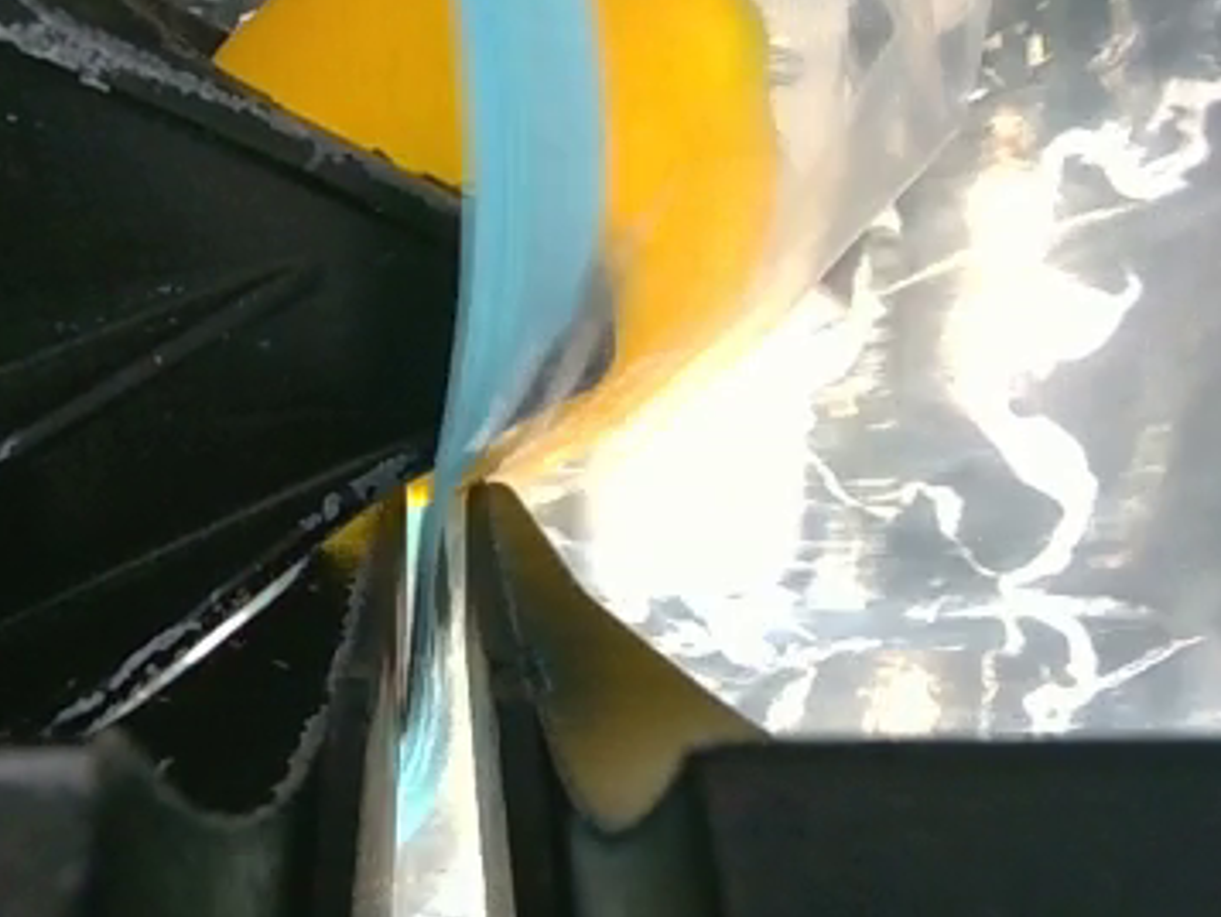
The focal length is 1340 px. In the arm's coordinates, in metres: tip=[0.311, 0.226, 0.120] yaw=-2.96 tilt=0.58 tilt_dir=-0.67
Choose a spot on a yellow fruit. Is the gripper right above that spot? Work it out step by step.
Yellow fruit: at (353, 46)
Spot straight below the gripper: (680, 201)
Error right in the image ≈ -0.010 m
Error up in the image ≈ 0.050 m
Image right, in the arm's axes = (cos(yaw), sin(yaw)) = (cos(-2.96), sin(-2.96)) = (-0.984, -0.181)
Image up, in the arm's axes = (-sin(yaw), cos(yaw)) = (0.181, -0.984)
Move = error right * image right + error up * image up = -0.010 * (-0.984, -0.181) + 0.050 * (0.181, -0.984) = (0.019, -0.047) m
Target = tip + move = (0.311, 0.226) + (0.019, -0.047) = (0.330, 0.179) m
Length of the move = sqrt(0.019^2 + (-0.047)^2) = 0.051 m
Lined up (within 0.02 m)? 0.051 >= 0.02, so no
